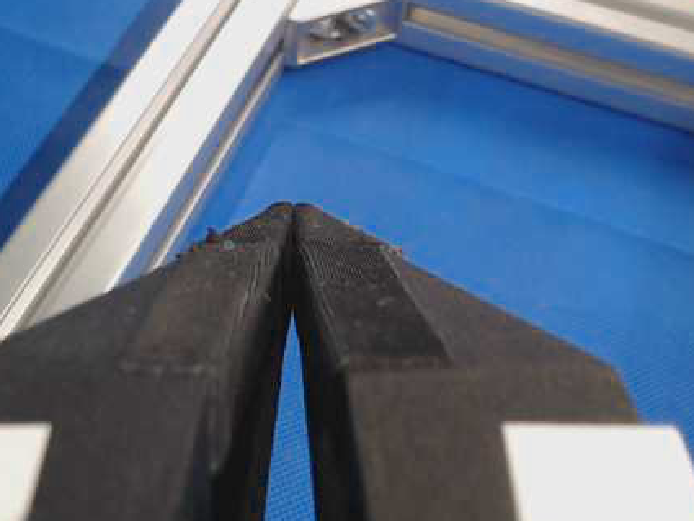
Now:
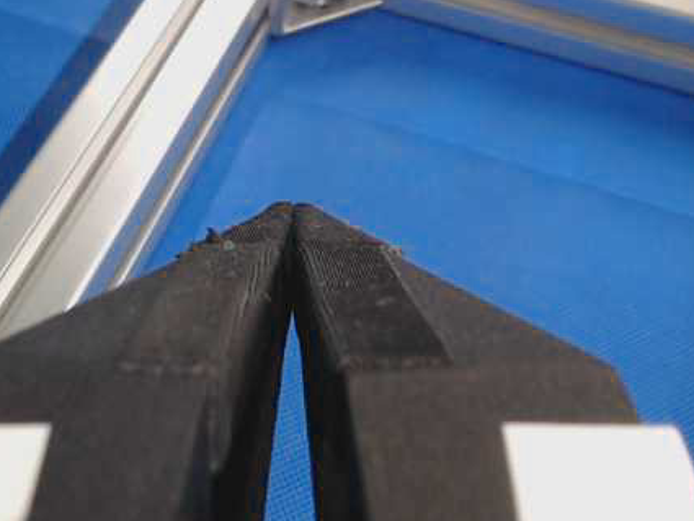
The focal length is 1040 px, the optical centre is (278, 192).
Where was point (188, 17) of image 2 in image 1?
[204, 46]
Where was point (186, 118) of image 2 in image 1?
[201, 146]
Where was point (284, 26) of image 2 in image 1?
[298, 58]
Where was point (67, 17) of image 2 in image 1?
[84, 43]
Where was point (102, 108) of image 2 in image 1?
[117, 135]
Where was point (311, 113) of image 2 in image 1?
[323, 144]
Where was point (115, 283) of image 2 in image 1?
hidden
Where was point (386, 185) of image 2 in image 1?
[396, 217]
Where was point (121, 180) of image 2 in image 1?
[135, 206]
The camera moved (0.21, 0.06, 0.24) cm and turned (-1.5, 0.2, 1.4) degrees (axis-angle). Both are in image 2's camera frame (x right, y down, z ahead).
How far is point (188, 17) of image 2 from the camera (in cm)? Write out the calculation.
Match in image 1: (204, 46)
Lens distortion: small
Corrected for the turn = (204, 46) rotated by (1.5, -0.2, -1.4) degrees = (196, 20)
Parallax in x = 196 - 188 = 8 px, too small to triangulate
Estimated depth ≈ 30.1 cm
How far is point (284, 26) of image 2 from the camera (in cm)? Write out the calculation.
Match in image 1: (298, 58)
Lens distortion: small
Corrected for the turn = (298, 58) rotated by (1.5, -0.2, -1.4) degrees = (291, 30)
Parallax in x = 291 - 284 = 7 px, too small to triangulate
Estimated depth ≈ 31.6 cm
